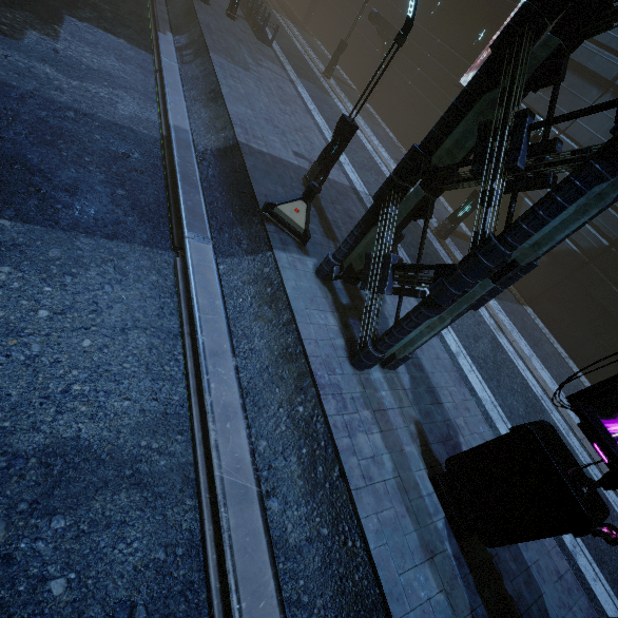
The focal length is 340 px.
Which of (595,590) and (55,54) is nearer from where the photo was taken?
(595,590)

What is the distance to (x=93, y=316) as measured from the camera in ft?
20.2

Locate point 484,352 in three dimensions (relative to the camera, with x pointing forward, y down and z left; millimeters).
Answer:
(11063, 1440, -5783)

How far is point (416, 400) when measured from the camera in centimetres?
773

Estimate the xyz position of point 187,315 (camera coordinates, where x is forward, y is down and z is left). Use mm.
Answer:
(6969, 141, 2508)

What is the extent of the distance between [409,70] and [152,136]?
22256 mm

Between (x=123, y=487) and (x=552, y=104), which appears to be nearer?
(x=123, y=487)

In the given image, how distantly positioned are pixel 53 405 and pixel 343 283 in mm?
6635

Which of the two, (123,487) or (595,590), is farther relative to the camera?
(595,590)

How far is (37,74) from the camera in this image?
378 inches

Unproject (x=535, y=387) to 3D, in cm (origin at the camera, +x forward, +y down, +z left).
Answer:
(1145, 268, -772)

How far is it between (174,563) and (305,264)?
648 centimetres

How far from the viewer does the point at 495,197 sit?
17.0 ft

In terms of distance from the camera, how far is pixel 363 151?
18.3 m

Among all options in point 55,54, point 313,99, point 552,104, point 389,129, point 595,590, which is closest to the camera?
point 552,104

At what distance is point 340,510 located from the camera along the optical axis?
215 inches

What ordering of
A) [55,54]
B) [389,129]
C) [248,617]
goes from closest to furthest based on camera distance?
[248,617] → [55,54] → [389,129]

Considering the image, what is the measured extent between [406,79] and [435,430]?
2667 centimetres

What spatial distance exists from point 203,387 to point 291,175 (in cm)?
850

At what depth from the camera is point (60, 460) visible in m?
4.67

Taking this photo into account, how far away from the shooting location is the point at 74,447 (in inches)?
191

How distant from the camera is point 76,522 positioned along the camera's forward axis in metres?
4.37

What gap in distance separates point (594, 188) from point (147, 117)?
40.3ft
